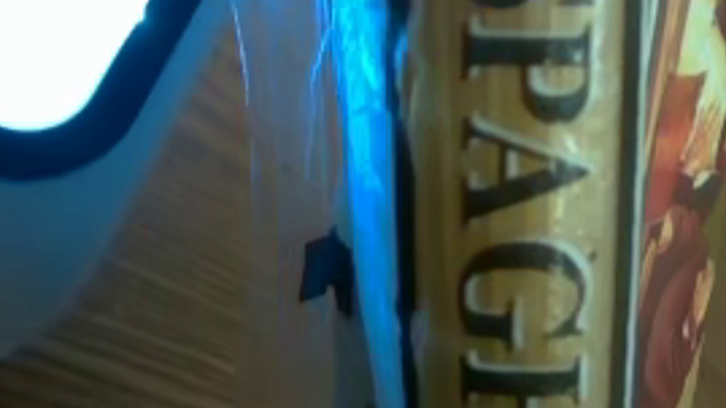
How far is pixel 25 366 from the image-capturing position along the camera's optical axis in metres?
0.19

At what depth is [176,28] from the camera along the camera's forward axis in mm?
133

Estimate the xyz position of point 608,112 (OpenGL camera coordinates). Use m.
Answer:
(0.015, 0.006, -0.053)

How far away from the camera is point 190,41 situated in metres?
0.14

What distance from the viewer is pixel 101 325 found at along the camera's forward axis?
200mm

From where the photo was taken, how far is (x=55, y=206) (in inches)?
4.81

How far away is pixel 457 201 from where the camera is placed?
2.19 inches

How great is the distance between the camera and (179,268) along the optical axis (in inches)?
8.58

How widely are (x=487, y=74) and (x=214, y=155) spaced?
0.18 m

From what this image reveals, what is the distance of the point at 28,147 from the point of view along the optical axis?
12.0 cm

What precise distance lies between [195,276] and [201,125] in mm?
38

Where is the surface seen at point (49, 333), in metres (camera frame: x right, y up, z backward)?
(-0.061, -0.026, -0.191)

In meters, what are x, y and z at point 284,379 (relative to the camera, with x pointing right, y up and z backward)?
(-0.019, -0.045, -0.236)

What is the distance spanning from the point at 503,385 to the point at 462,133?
0.056 feet

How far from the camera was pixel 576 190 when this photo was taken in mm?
54
